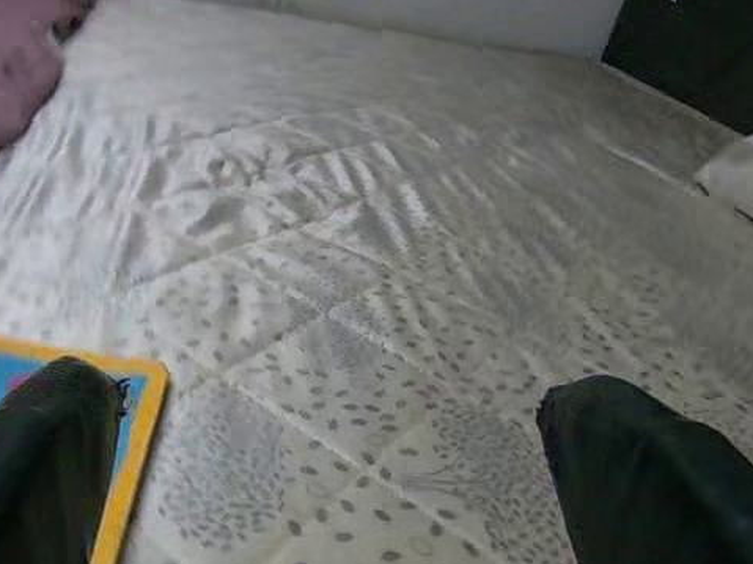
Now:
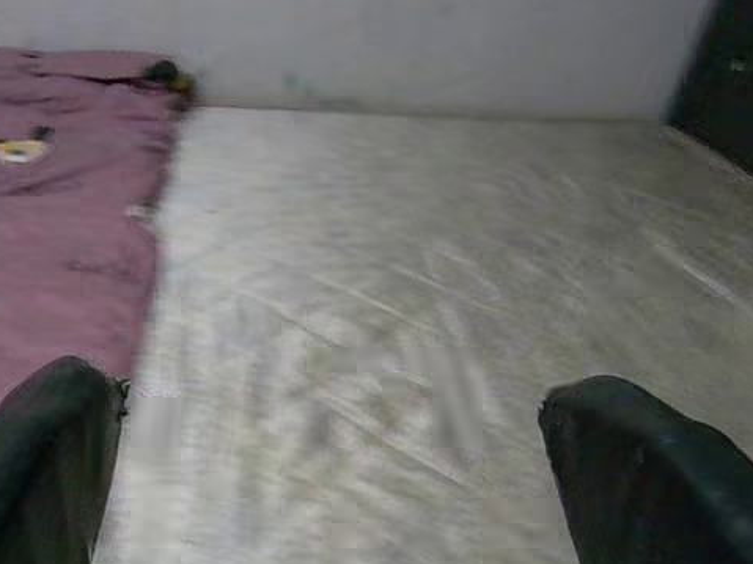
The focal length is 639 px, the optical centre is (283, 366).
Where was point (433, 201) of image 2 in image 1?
[370, 79]
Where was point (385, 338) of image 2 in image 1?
[309, 157]
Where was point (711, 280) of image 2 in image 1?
[649, 163]
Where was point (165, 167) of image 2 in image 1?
[79, 17]
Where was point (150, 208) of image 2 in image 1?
[58, 38]
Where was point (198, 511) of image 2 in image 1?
[64, 256]
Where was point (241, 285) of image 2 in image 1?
[151, 105]
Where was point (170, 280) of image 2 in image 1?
[69, 91]
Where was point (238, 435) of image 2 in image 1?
[126, 206]
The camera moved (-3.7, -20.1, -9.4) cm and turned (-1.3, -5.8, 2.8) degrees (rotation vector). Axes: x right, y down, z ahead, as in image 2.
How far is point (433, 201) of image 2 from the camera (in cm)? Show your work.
In image 1: (370, 79)
Lens distortion: small
Corrected for the turn = (370, 79) rotated by (1.3, 5.8, -2.8) degrees = (423, 50)
Parallax in y = 50 − 201 = -151 px
Pixels from centre = 50 − 366 = -316 px
Depth = (focal length × move down − pixels from centre × move ahead) / parallax = (639 × (-20.1) − (-316) × (-9.4)) / (-151) = (-12843.9 − 2970.4) / (-151) = -15814.3 / (-151) = 104.7 cm
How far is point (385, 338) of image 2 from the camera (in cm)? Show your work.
In image 1: (309, 157)
Lens distortion: small
Corrected for the turn = (309, 157) rotated by (1.3, 5.8, -2.8) degrees = (364, 136)
Parallax in y = 136 − 338 = -202 px
Pixels from centre = 136 − 366 = -230 px
Depth = (focal length × move down − pixels from centre × move ahead) / parallax = (639 × (-20.1) − (-230) × (-9.4)) / (-202) = (-12843.9 − 2162) / (-202) = -15005.9 / (-202) = 74.3 cm
